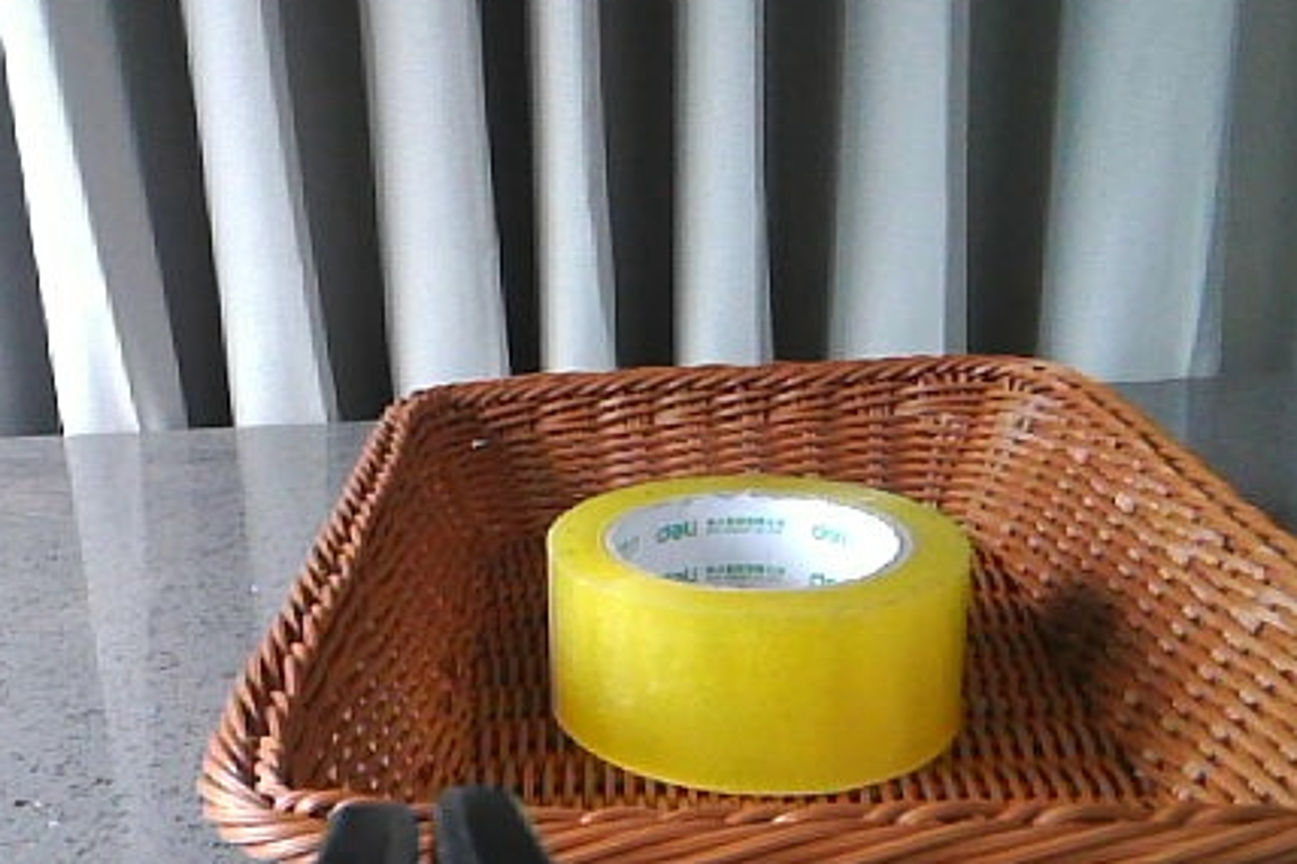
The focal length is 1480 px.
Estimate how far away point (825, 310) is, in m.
0.760
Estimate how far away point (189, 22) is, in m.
0.737
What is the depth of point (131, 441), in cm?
77.7
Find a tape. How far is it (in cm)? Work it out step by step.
Pixel: (759, 629)
Opposite edges: (553, 635), (962, 635)
Size in the image = 962 − 553 = 409 px
Actual size ≈ 10.3 cm
Depth = focal length × actual size ÷ size in the image = 1480 × 10.3 ÷ 409 = 37.3 cm
